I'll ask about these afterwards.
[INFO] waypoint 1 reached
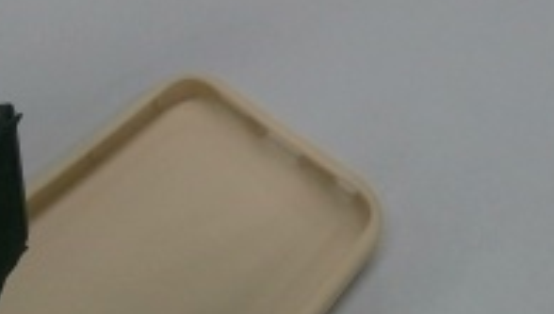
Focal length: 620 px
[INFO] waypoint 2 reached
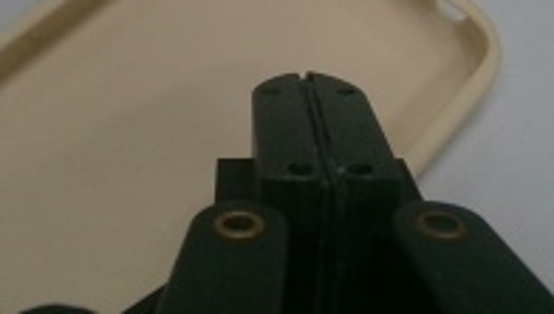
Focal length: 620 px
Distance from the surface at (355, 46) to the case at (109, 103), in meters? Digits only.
0.056
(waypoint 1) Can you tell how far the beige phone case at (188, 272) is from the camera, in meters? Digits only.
0.168
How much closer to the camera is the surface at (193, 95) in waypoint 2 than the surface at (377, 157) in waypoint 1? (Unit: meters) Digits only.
0.062
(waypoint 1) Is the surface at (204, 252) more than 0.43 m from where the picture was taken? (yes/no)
no
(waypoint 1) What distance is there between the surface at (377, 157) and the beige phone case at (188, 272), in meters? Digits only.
0.068
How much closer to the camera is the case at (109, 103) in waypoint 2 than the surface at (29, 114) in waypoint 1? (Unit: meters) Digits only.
0.062
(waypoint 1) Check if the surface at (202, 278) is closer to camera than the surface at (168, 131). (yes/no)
yes
